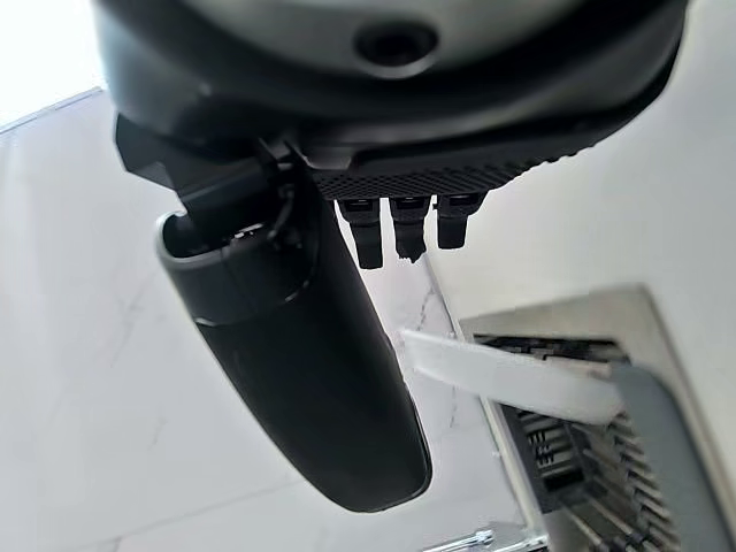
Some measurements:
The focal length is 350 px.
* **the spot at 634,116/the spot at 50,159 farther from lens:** the spot at 50,159
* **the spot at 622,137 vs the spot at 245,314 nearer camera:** the spot at 245,314
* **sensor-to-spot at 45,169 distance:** 69.3 centimeters
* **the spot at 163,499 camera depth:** 60.0 centimeters
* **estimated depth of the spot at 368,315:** 7.4 centimeters
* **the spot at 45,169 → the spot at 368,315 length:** 92.6 centimeters
